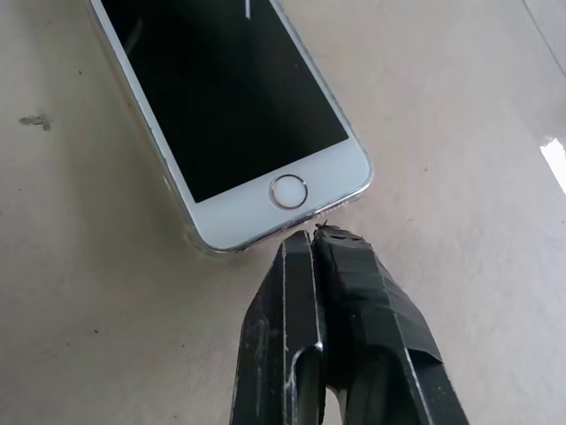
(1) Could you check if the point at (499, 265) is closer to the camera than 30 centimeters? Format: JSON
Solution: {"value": true}
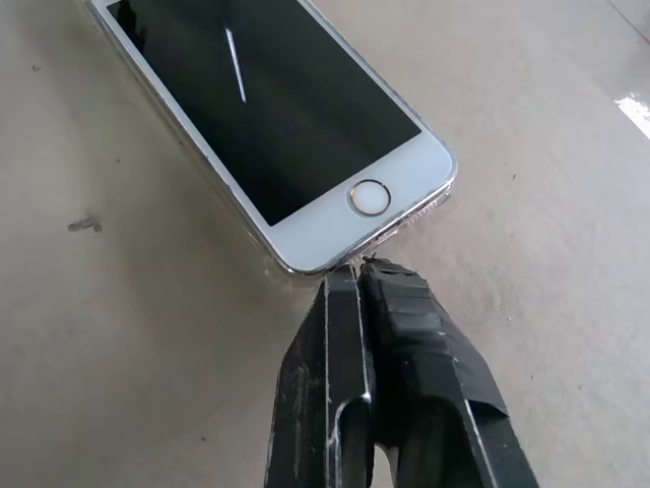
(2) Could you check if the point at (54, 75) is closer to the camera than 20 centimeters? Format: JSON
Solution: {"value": true}
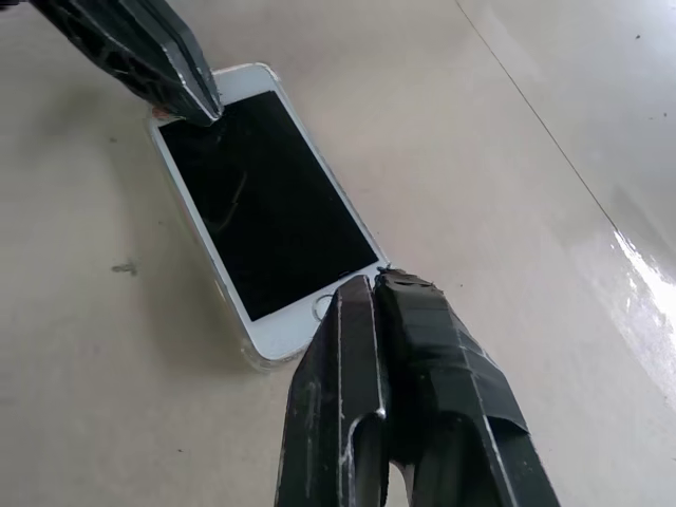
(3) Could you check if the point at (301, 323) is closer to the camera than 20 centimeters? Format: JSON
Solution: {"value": true}
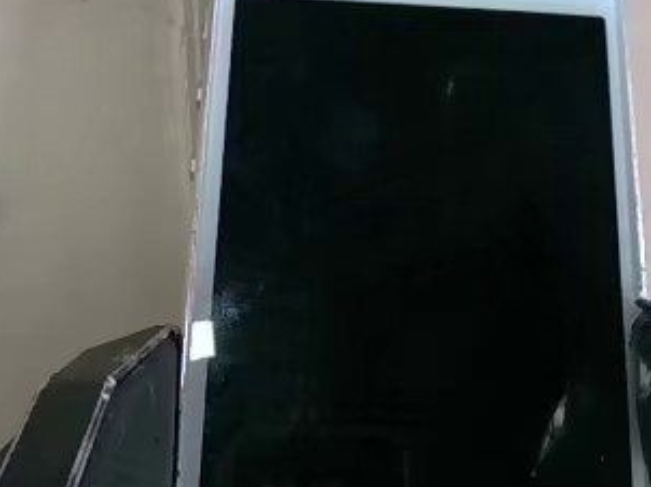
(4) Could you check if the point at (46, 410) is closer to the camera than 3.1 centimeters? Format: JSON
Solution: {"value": false}
